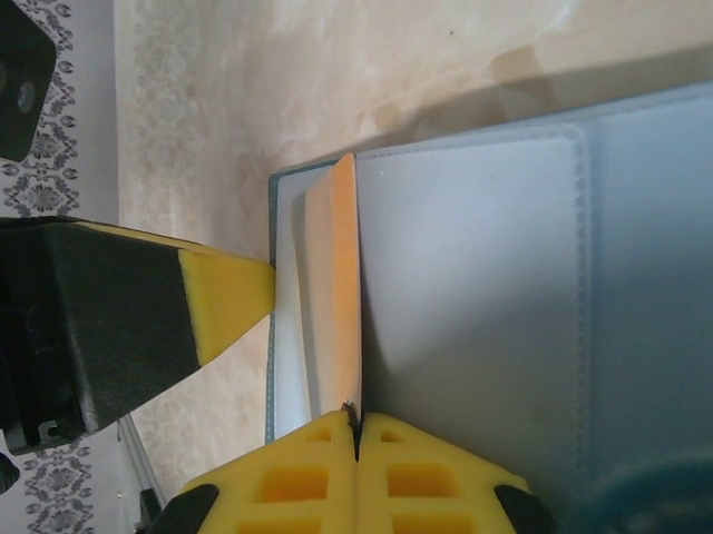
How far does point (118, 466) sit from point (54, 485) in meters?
0.073

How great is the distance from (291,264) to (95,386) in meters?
0.065

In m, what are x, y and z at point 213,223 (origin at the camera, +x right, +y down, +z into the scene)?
(-0.072, -0.025, 0.220)

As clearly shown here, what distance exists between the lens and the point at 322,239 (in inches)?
4.73

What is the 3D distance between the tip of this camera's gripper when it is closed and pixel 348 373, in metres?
0.017

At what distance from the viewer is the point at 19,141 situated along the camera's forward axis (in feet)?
0.467

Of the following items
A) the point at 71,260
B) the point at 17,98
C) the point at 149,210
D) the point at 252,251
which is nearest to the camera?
the point at 71,260

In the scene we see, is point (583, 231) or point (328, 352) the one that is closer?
point (583, 231)

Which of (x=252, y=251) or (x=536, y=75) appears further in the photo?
(x=252, y=251)

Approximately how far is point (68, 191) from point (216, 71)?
1.352 feet

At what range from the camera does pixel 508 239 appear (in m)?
0.072

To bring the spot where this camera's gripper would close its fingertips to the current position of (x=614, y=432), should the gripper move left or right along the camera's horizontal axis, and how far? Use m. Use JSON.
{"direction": "right", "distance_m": 0.035}

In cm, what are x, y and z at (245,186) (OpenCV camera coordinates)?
(-4.7, -3.6, 18.4)

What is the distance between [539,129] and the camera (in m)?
0.066

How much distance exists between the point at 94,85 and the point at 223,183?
431 millimetres

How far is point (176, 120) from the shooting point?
0.268 metres

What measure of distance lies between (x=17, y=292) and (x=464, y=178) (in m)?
0.119

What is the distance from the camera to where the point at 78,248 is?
0.114 meters

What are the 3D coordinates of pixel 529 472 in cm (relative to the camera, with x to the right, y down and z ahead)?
(2.8, 3.3, 7.1)

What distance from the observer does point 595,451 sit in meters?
0.062

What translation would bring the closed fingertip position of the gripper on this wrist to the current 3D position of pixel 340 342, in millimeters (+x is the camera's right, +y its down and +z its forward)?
(-5, -17, 18)

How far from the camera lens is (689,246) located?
5.2cm

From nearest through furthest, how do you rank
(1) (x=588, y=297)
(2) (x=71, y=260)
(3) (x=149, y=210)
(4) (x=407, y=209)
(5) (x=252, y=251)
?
(1) (x=588, y=297) → (4) (x=407, y=209) → (2) (x=71, y=260) → (5) (x=252, y=251) → (3) (x=149, y=210)

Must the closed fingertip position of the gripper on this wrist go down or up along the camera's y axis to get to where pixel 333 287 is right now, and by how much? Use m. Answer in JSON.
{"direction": "up", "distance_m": 0.031}

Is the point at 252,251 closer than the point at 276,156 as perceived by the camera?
No

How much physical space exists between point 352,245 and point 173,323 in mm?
56

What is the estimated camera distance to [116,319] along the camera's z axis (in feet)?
0.385
